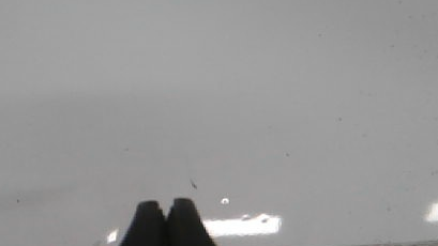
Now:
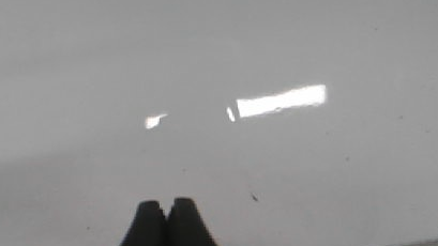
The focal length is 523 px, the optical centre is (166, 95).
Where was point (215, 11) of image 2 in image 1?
[175, 8]
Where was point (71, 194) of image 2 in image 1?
[5, 171]
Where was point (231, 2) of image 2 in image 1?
[191, 2]
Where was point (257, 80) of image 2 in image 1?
[208, 78]
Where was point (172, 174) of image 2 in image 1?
[114, 161]
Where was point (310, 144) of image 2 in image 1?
[253, 145]
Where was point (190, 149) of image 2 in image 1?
[135, 137]
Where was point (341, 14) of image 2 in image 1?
[290, 26]
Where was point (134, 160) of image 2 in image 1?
[77, 143]
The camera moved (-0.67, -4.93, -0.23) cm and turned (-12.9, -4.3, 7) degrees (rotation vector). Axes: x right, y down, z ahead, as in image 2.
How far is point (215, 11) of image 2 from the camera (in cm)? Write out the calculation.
Same point in image 1: (175, 8)
Lens distortion: small
Without the rotation = (175, 8) rotated by (12.9, 4.3, -7) degrees = (197, -123)
Disparity in y = -123 - 11 = -134 px
Pixels from centre = -123 - 95 = -218 px
Depth = (focal length * move down - pixels from centre * move ahead) / disparity = (523 * (-4.93) - (-218) * (-0.23)) / (-134) = (-2578.39 - 50.14) / (-134) = -2628.53 / (-134) = 19.6 cm
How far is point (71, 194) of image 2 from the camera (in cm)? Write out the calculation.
Same point in image 1: (5, 171)
Lens distortion: small
Without the rotation = (5, 171) rotated by (12.9, 4.3, -7) degrees = (52, 69)
Disparity in y = 69 - 194 = -125 px
Pixels from centre = 69 - 95 = -26 px
Depth = (focal length * move down - pixels from centre * move ahead) / disparity = (523 * (-4.93) - (-26) * (-0.23)) / (-125) = (-2578.39 - 5.98) / (-125) = -2584.37 / (-125) = 20.7 cm
